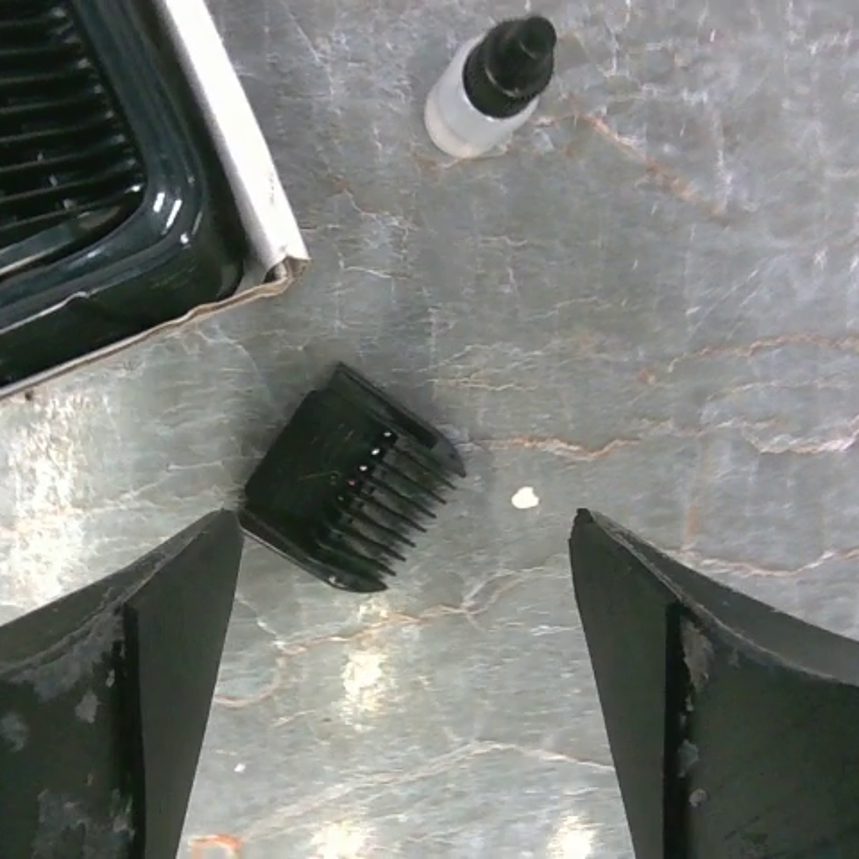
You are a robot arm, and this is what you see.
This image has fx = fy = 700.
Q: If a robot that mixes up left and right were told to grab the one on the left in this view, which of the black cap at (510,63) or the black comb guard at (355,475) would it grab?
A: The black cap.
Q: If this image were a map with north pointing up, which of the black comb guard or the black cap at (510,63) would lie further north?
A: The black cap.
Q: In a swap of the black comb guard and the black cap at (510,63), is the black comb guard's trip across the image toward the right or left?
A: Right.
